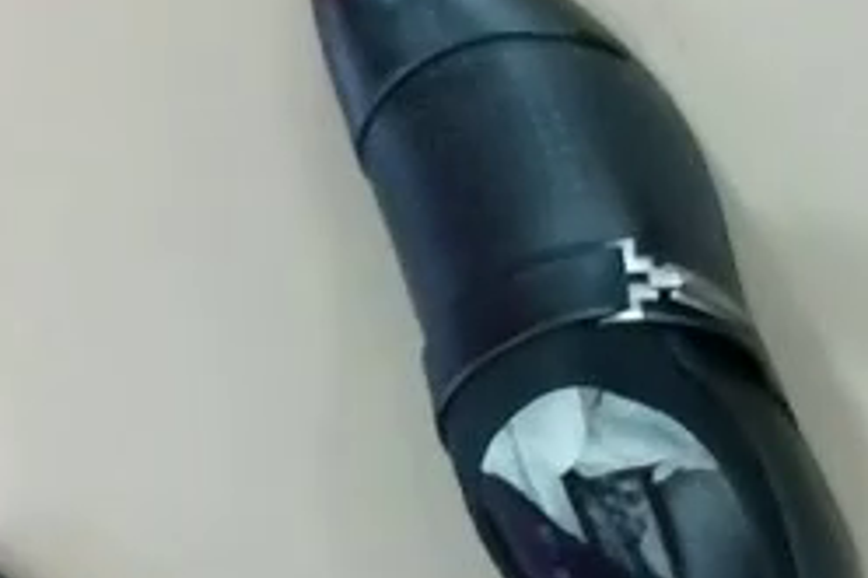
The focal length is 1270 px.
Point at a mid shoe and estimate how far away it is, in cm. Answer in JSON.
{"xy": [579, 338], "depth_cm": 30.2}
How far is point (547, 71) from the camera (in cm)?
35.0
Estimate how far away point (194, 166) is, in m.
0.427
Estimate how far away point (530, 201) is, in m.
0.328
